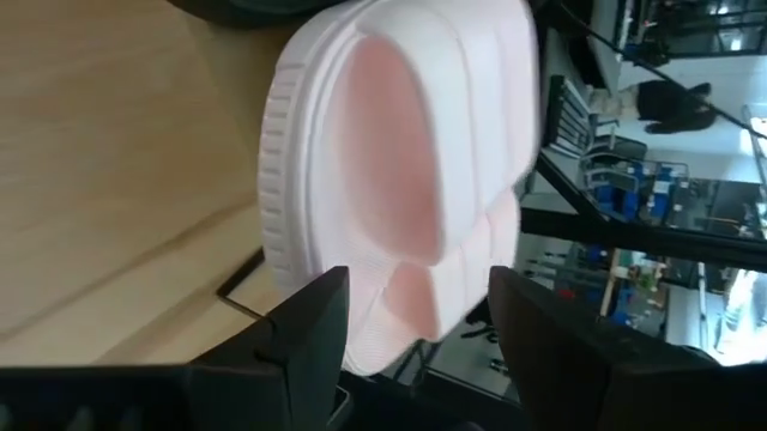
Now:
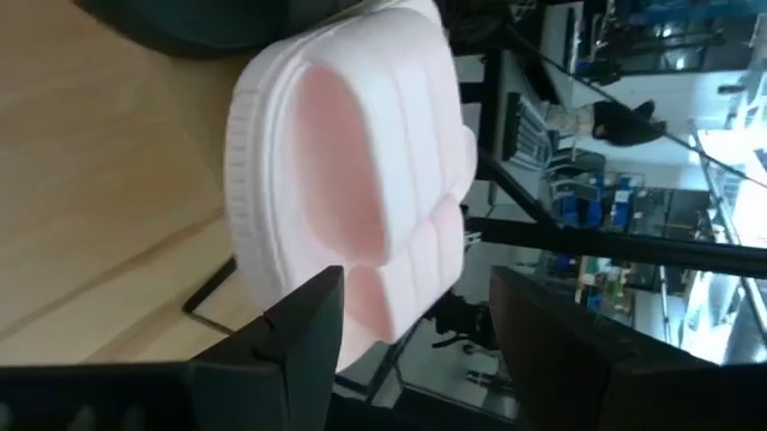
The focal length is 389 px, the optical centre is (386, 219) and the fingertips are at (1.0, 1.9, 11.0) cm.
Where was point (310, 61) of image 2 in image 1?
[365, 32]
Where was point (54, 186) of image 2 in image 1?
[87, 167]
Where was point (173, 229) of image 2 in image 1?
[207, 213]
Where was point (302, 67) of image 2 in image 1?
[355, 38]
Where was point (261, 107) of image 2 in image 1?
[306, 84]
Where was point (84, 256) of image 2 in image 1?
[113, 241]
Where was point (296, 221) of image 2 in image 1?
[337, 214]
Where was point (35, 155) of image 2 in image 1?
[68, 134]
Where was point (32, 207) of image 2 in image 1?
[66, 189]
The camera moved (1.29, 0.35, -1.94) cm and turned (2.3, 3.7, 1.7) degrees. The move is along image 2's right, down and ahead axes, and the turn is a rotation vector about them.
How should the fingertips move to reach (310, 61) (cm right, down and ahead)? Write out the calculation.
Same point in image 1: (365, 32)
Lens distortion: small
With the camera's turn undone = (365, 32) rotated by (-2.3, -3.7, -1.7) degrees = (335, 51)
Parallax in x = 335 - 310 = 25 px
Pixels from centre = 335 - 386 = -51 px
Depth = (focal length × move right - pixels from centre × move ahead) / parallax = (389 × 1.29 - (-51) × (-1.94)) / 25 = (501.81 - 98.94) / 25 = 402.87 / 25 = 16.1 cm
Right of the camera = (x - centre x) × depth / focal length = (310 - 386) × 16.1 / 389 = -3.1 cm
Down from the camera = (y - centre y) × depth / focal length = (61 - 219) × 16.1 / 389 = -6.5 cm
From the fingertips = (right, down, depth) - fingertips = (-3.1, -6.5, 16.1) - (1.0, 1.9, 11.0) = (-4.1, -8.4, 5.1) cm
Between the fingers? no
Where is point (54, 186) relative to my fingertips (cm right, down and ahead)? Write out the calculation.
Same point in image 1: (87, 167)
Lens distortion: small
With the camera's turn undone = (87, 167) rotated by (-2.3, -3.7, -1.7) degrees = (45, 190)
Parallax in x = 45 - 54 = -9 px, too small to triangulate
Estimated depth ≈ 23.4 cm
Right of the camera ≈ -20.3 cm
Down from the camera ≈ -2.0 cm
From the fingertips = (right, down, depth) - fingertips = (-20.3, -2.0, 23.4) - (1.0, 1.9, 11.0) = (-21.3, -3.9, 12.4) cm
Between the fingers? no
